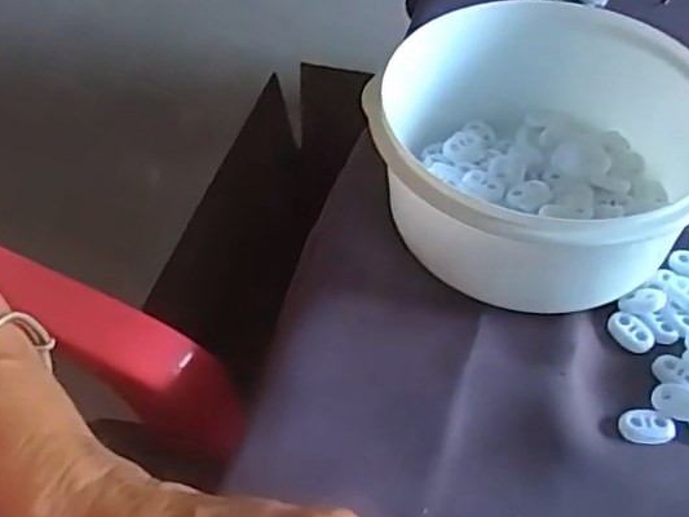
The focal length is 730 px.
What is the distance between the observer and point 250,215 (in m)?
0.74

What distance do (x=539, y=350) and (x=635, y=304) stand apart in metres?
0.06

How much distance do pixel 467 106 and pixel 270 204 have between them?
1.188 feet

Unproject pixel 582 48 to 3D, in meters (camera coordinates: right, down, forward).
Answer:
(0.127, -0.112, 0.382)

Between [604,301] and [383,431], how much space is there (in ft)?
0.39

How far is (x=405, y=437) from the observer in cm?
30.2

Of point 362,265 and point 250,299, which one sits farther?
point 250,299

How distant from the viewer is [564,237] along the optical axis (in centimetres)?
27.8

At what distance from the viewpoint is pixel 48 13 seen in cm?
213.5

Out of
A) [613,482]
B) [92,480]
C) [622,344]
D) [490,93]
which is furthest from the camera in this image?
[490,93]

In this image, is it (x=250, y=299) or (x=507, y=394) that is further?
(x=250, y=299)

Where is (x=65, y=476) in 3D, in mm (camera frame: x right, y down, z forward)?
(-80, 62, 213)

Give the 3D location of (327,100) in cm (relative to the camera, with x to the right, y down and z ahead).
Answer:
(-1.8, -17.6, 81.1)

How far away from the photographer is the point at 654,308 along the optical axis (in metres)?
0.33

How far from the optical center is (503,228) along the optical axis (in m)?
0.28

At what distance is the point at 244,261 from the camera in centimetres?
74.3

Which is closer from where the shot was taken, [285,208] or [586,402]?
[586,402]

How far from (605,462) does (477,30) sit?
22.5cm

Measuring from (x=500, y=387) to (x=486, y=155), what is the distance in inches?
5.29

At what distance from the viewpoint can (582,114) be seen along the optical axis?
41.0 centimetres

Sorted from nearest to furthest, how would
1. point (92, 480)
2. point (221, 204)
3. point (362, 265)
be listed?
point (92, 480), point (362, 265), point (221, 204)

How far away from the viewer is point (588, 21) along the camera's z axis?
0.37 meters

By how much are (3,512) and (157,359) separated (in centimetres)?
15.6
